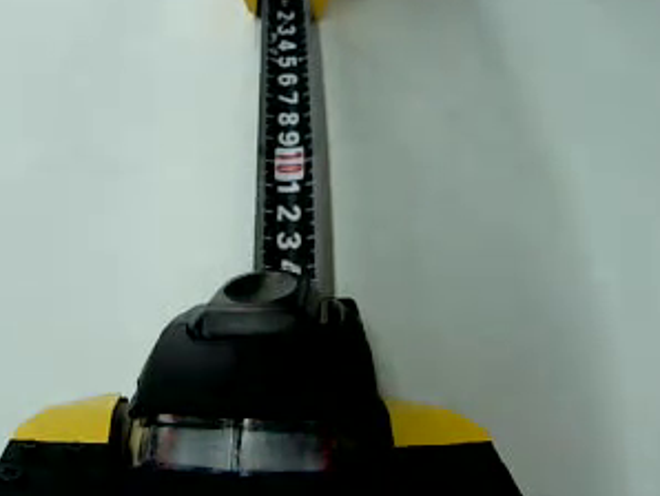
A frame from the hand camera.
I'd like the distance from the camera to the blade at (286, 111). No need to be exact.
=> 0.18 m
What is the distance between the camera and the white table at (568, 122)? No need to be exact.
=> 0.19 m
how far is the white table at (568, 122) from the blade at (286, 111) in real life
No need to be exact.
=> 0.13 m
Can you tell how far pixel (468, 142) is from the camera? No need to be exact.
=> 0.19 m
Range to pixel (410, 224)? No need to be exact.
=> 0.17 m
Estimate, in the real 3D scene, the distance from pixel (410, 224) to pixel (364, 18). No need to be exact.
=> 0.11 m
What distance separates pixel (291, 52) from the camera? No need to be exact.
=> 0.19 m
How far back from the lens is pixel (227, 246)? No need to be exact.
=> 0.17 m
